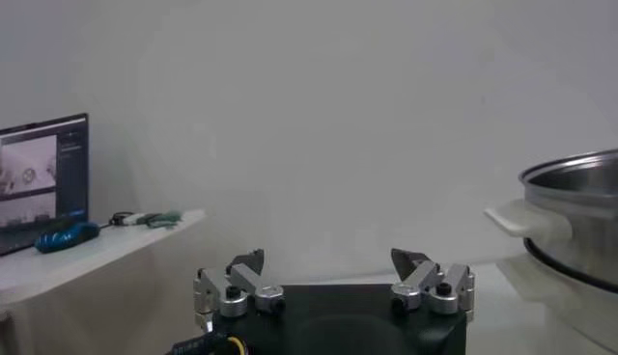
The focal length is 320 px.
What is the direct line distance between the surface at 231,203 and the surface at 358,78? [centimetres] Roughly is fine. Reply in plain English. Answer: The estimated distance from the surface at 358,78 to the surface at 231,203 is 39 centimeters.
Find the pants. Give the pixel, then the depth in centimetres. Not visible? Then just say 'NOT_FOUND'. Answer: NOT_FOUND
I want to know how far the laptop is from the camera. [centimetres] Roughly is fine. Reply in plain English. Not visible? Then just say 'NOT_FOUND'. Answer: The scene depth at the laptop is 67 centimeters.
